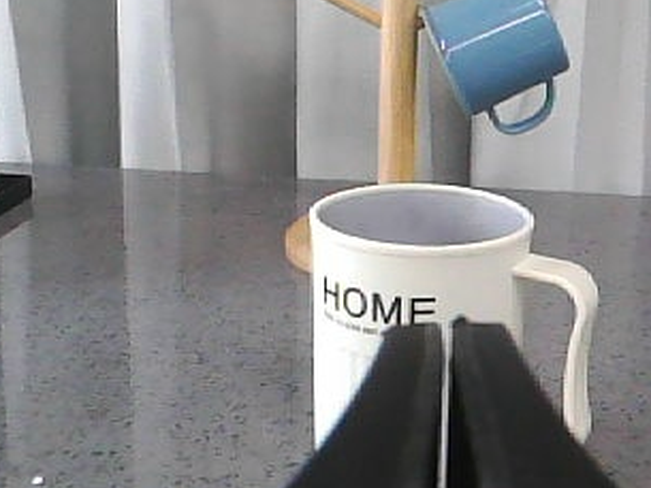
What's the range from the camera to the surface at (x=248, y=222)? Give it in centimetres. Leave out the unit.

68.9

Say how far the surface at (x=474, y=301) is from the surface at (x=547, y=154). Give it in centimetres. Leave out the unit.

43.7

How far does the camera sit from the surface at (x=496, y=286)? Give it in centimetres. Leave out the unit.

35.7

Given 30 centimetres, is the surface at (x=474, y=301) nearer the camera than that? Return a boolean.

false

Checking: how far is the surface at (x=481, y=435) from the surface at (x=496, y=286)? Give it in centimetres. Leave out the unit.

27.2

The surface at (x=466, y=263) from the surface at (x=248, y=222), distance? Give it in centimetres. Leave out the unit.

35.4

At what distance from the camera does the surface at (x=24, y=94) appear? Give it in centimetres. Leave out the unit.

83.3

